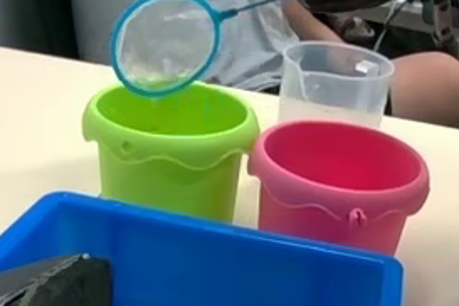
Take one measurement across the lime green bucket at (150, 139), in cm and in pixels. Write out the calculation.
True size ≈ 10.6 cm
Endpoints: (83, 125), (239, 159)
Apparent size = √((239 − 83)² + (159 − 125)²) = 160 px
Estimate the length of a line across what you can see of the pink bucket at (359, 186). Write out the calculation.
True size ≈ 11.2 cm
Endpoints: (250, 166), (427, 199)
Apparent size = √((427 − 250)² + (199 − 166)²) = 180 px
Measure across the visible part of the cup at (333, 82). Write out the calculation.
True size ≈ 8.9 cm
Endpoints: (283, 80), (389, 86)
Apparent size = √((389 − 283)² + (86 − 80)²) = 106 px
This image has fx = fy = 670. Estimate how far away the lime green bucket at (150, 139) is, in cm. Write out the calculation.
Depth = focal length × true size ÷ apparent size = 670 × 10.6 ÷ 160 = 44.4 cm
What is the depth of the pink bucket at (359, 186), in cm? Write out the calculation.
Depth = focal length × true size ÷ apparent size = 670 × 11.2 ÷ 180 = 41.7 cm
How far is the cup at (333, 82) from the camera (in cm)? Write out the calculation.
Depth = focal length × true size ÷ apparent size = 670 × 8.9 ÷ 106 = 56.3 cm
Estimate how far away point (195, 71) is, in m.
0.45
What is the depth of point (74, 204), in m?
0.36
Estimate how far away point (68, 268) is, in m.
0.08
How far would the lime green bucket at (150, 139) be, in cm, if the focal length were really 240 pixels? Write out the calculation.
Depth = focal length × true size ÷ apparent size = 240 × 10.6 ÷ 160 = 15.9 cm
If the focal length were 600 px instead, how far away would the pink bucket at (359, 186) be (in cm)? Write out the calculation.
Depth = focal length × true size ÷ apparent size = 600 × 11.2 ÷ 180 = 37.3 cm
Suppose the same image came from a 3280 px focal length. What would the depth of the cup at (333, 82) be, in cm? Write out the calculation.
Depth = focal length × true size ÷ apparent size = 3280 × 8.9 ÷ 106 = 275.4 cm
